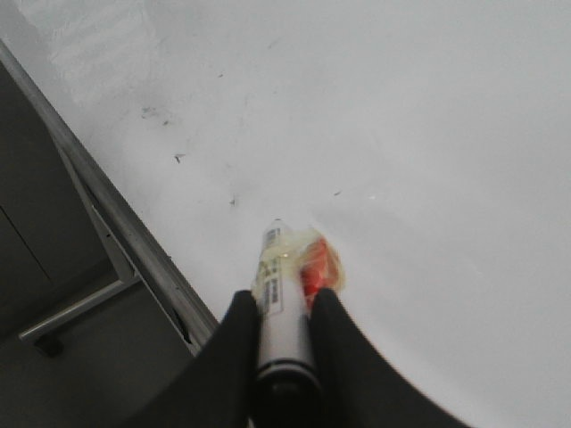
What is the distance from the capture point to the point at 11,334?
1.26 meters

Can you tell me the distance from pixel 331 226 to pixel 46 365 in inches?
52.22

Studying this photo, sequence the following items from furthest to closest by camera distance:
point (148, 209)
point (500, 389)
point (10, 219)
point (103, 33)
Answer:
point (10, 219), point (103, 33), point (148, 209), point (500, 389)

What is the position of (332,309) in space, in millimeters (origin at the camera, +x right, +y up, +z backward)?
(10, -24, -100)

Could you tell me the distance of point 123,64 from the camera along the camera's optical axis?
1.311 feet

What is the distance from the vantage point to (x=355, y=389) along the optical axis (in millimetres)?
70

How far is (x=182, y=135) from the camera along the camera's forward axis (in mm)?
334

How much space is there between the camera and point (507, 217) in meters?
0.19

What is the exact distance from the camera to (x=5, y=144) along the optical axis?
33.24 inches

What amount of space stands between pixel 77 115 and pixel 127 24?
102 millimetres

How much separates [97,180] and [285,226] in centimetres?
21.7

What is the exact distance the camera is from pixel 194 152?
1.059ft

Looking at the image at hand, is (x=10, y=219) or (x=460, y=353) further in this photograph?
(x=10, y=219)

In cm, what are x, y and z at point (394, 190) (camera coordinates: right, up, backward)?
(5.5, 0.7, -22.7)

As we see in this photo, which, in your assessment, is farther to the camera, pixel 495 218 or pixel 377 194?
pixel 377 194

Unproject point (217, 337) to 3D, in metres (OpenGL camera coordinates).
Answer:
(-0.014, -0.026, -0.087)

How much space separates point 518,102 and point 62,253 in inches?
44.97

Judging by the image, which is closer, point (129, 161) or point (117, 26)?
point (129, 161)

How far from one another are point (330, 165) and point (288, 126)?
4.2 cm

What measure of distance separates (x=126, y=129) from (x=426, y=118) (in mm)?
265

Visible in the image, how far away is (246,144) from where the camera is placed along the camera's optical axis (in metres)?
0.29

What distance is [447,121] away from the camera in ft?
0.71

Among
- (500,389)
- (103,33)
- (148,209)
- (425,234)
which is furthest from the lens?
(103,33)
